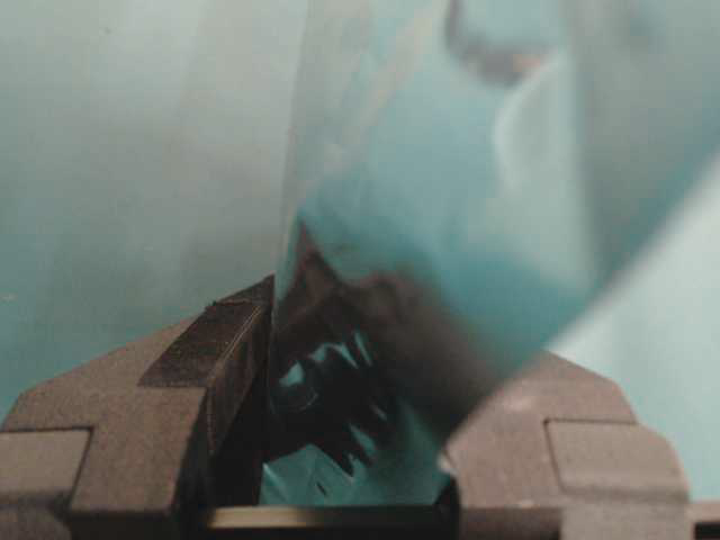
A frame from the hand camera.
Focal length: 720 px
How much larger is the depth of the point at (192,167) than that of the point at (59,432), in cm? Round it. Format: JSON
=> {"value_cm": 12}
